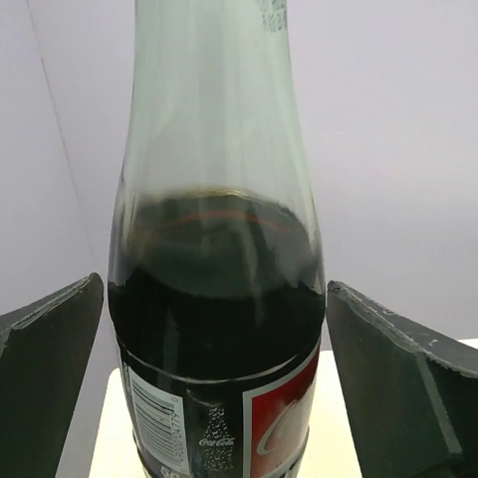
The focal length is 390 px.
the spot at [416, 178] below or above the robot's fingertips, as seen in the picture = above
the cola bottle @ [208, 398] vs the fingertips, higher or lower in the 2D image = lower
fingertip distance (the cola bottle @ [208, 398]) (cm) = 6
